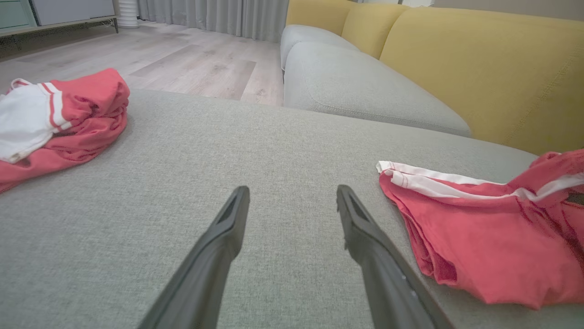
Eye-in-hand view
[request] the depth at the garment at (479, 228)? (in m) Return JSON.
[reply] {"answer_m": 0.219}
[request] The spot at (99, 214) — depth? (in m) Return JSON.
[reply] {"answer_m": 0.180}
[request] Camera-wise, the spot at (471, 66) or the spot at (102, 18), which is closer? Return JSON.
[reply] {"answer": "spot at (471, 66)"}
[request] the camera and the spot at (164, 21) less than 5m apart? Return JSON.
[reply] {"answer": true}
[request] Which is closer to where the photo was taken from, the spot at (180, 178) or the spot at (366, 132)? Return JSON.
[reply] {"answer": "spot at (180, 178)"}
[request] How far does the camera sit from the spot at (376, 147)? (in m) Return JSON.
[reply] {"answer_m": 0.339}
